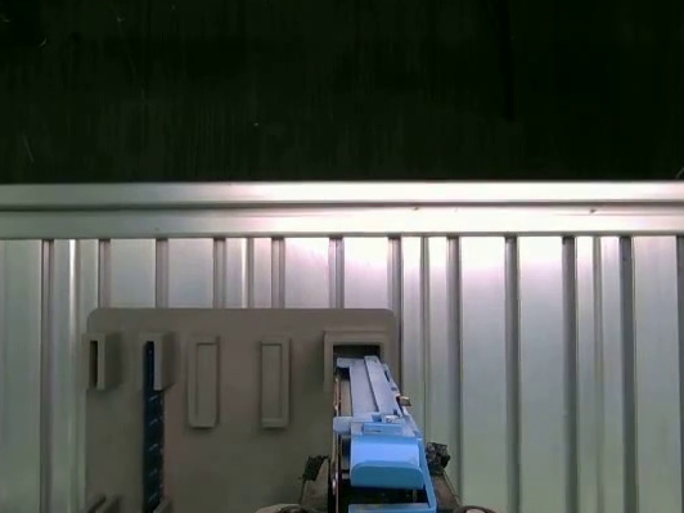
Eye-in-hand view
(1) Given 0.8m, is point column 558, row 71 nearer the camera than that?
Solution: No.
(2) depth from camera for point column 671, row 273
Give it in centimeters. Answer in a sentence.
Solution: From the viewpoint of this photo, point column 671, row 273 is 34.7cm away.
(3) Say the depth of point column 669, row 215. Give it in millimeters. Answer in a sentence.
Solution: The distance from the camera to point column 669, row 215 is 347mm.
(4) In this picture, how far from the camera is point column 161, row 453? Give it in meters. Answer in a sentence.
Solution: Measured from the camera, point column 161, row 453 is 0.327m away.
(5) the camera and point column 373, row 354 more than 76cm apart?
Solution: No.
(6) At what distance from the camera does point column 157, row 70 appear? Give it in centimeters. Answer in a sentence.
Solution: Along the camera's viewing axis, point column 157, row 70 is 116.8cm out.
